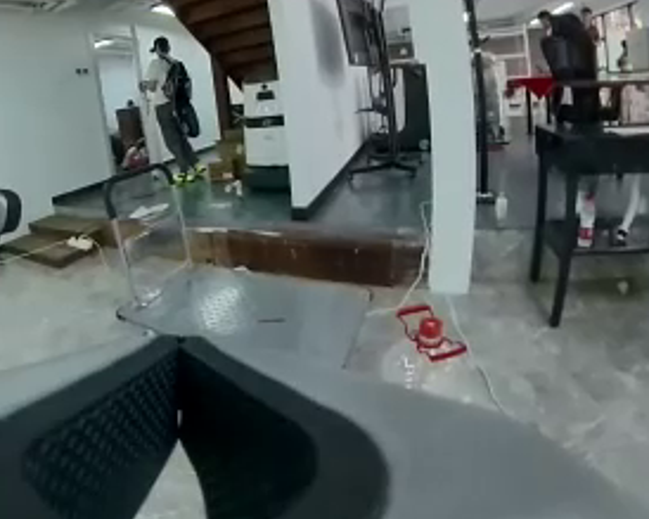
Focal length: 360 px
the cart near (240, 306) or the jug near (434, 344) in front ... the jug
